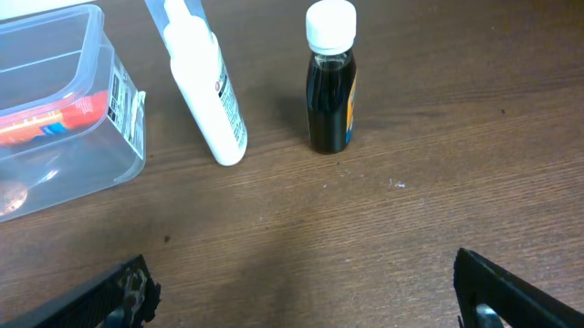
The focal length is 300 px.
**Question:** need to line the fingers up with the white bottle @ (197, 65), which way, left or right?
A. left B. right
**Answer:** A

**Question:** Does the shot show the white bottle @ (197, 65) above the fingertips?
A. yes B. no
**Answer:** A

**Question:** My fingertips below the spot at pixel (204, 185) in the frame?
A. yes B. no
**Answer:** A

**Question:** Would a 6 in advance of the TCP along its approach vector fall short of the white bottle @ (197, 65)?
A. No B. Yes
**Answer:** A

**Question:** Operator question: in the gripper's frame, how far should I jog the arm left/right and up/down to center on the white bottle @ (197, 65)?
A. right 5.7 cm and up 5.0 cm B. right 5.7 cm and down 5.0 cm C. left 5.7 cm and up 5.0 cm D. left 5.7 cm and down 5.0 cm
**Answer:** C

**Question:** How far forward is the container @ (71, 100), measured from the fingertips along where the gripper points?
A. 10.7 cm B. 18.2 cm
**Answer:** A

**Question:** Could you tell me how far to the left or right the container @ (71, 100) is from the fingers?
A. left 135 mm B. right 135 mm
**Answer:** A

